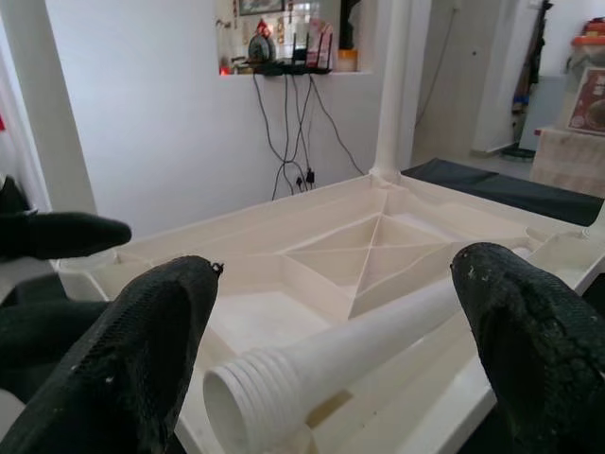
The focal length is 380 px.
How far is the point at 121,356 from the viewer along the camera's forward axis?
63 millimetres

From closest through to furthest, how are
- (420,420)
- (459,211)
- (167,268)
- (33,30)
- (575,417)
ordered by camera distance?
(575,417), (167,268), (420,420), (33,30), (459,211)

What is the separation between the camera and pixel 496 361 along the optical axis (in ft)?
0.250

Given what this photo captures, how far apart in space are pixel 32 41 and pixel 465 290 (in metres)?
0.393

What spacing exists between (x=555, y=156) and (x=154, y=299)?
1.414 meters

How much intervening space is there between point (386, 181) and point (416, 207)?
0.088 metres

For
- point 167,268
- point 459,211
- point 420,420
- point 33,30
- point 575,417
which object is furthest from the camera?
point 459,211

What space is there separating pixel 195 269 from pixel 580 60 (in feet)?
4.567

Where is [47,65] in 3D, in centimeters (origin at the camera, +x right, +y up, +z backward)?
(-22.5, 13.7, -33.6)

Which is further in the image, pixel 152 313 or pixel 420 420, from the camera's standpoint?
pixel 420 420

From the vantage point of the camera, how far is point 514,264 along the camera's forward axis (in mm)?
81

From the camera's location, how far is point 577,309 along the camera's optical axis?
0.065 metres

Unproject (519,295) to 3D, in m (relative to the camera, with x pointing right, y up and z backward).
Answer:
(0.041, -0.014, -0.073)

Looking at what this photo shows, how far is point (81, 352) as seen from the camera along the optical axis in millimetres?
62

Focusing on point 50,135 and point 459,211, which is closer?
point 50,135

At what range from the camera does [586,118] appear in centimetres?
112.4

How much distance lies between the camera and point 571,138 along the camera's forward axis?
116.0 cm

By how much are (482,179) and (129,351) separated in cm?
79.9

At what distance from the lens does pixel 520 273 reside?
7.6 cm

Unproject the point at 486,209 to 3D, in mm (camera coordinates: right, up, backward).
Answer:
(234, 16, -490)

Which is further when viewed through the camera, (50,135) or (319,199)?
(319,199)

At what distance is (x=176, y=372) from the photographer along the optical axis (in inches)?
2.95

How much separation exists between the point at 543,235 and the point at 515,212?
4.7 centimetres
